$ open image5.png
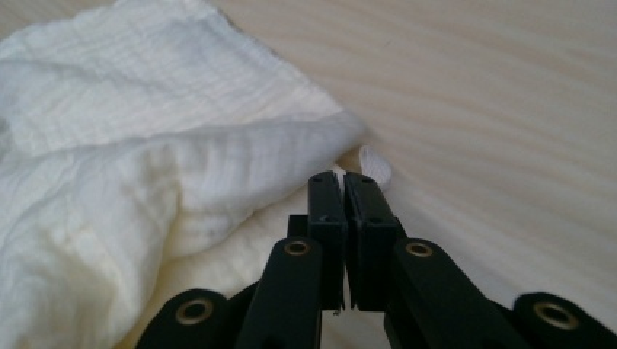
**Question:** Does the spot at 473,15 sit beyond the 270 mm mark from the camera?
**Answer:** no

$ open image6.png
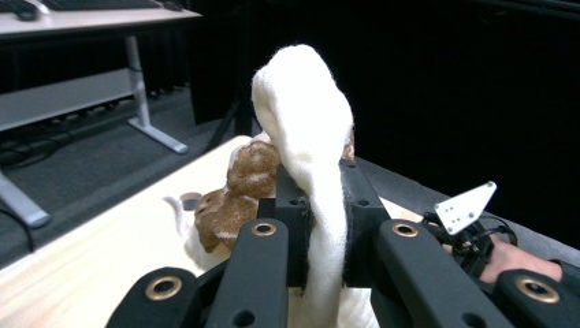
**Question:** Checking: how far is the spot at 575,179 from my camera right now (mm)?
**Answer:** 814 mm

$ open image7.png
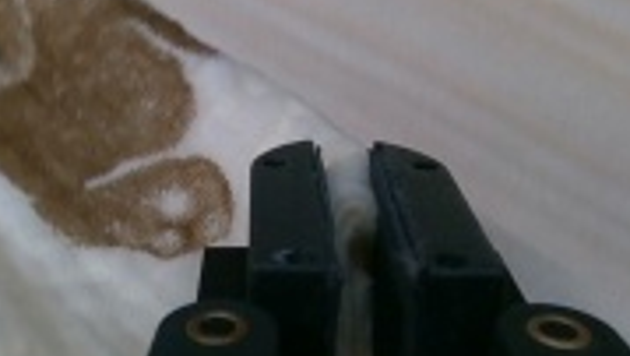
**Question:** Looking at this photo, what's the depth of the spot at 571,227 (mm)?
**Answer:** 125 mm

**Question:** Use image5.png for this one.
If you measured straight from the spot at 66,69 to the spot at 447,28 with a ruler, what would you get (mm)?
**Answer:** 212 mm

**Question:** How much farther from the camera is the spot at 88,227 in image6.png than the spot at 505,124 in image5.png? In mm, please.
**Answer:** 317 mm

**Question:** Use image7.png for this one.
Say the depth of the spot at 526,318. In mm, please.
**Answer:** 73 mm

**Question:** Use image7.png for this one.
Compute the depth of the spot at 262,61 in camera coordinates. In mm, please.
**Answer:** 141 mm

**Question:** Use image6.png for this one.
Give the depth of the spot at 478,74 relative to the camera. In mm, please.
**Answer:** 827 mm

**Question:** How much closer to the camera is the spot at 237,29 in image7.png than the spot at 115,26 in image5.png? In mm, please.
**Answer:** 47 mm

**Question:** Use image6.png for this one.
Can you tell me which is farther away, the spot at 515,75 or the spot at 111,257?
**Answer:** the spot at 515,75

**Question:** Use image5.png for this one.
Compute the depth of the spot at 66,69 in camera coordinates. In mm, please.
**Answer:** 177 mm

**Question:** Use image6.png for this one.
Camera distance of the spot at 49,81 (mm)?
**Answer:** 1436 mm

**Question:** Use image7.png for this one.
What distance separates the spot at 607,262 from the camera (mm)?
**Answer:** 122 mm

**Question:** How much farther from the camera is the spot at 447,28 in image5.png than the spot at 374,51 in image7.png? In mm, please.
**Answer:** 27 mm

